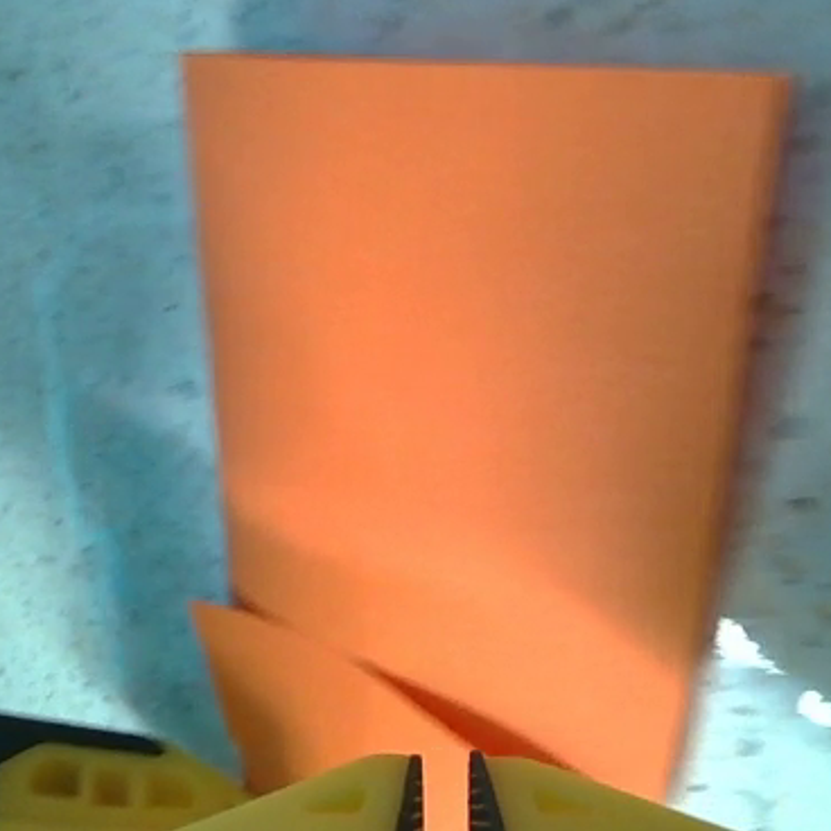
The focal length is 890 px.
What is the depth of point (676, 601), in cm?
10.6
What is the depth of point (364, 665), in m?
0.150
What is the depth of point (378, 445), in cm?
13.1
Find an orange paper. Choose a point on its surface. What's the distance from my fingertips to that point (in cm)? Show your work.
Where the fingertips would meet: at (447, 798), depth ~ 9.3 cm
Orange paper: at (479, 274), depth ~ 11.0 cm
Ahead = object depth - fingertip depth = 11.0 - 9.3 = 1.7 cm
Right of the fingertips ~ 0.4 cm
Down from the fingertips ~ -5.9 cm
Total distance = sqrt(ahead**2 + right**2 + down**2) = sqrt(1.7**2 + 0.4**2 + (-5.9)**2) = 6.2 cm
